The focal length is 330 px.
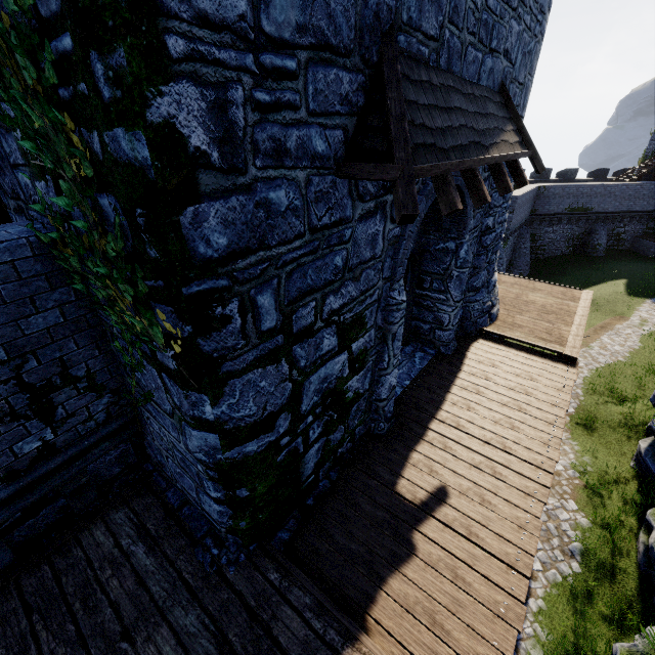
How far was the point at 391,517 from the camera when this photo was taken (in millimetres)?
4867

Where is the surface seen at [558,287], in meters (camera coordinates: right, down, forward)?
(8.41, -1.47, 11.94)

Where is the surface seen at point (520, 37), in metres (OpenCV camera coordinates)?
(3.66, -5.50, 6.21)

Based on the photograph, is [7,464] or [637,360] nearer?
[7,464]

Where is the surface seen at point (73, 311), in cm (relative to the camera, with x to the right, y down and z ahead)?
(-287, -18, 370)

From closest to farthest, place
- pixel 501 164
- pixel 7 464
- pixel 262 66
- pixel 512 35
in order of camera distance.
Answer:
pixel 262 66 < pixel 7 464 < pixel 501 164 < pixel 512 35

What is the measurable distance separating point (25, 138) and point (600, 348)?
2410 centimetres

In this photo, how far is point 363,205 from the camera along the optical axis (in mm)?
3855

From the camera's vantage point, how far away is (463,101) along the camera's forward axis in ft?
15.0

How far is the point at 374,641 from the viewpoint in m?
3.67

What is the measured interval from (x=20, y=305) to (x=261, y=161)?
9.45ft

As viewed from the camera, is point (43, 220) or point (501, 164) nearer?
point (43, 220)

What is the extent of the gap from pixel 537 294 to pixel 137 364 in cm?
1233

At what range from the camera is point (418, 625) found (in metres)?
3.78

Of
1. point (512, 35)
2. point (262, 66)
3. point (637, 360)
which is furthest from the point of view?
point (637, 360)

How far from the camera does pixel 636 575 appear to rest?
8750mm

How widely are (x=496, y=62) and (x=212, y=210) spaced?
6276mm

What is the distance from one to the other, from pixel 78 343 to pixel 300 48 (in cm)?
380

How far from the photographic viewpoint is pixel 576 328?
929 cm

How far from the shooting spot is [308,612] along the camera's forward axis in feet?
12.5

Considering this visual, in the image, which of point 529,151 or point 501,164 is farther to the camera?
point 529,151

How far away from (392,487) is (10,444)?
498 cm

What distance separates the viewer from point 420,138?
10.9 ft
